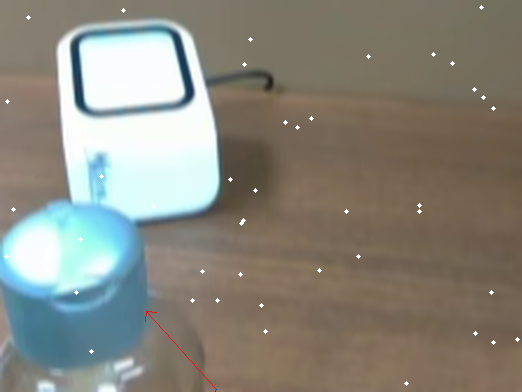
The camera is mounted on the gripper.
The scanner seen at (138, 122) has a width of 8.9 cm.
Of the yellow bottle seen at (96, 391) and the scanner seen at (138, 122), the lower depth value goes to the yellow bottle.
